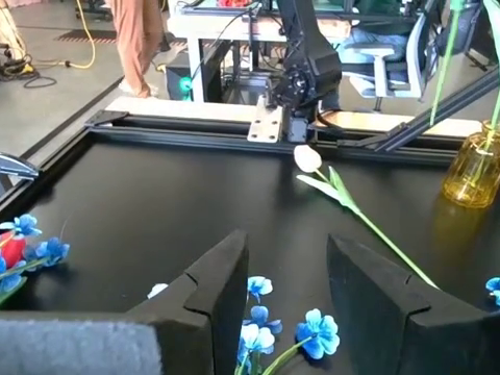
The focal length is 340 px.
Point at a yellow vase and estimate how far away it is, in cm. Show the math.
Location: (472, 181)
Edge pixels: (462, 206), (495, 129)
Size in pixels = √((495 − 462)² + (206 − 129)²) = 84 px
Real size ≈ 10.7 cm
Distance from the camera = focal length × real size ÷ size in pixels = 340 × 10.7 ÷ 84 = 43.3 cm
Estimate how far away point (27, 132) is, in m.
2.402
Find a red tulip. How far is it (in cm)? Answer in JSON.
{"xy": [14, 245], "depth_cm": 34.4}
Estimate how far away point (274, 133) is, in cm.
57.7
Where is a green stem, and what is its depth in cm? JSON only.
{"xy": [290, 353], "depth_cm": 29.7}
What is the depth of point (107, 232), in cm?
41.8
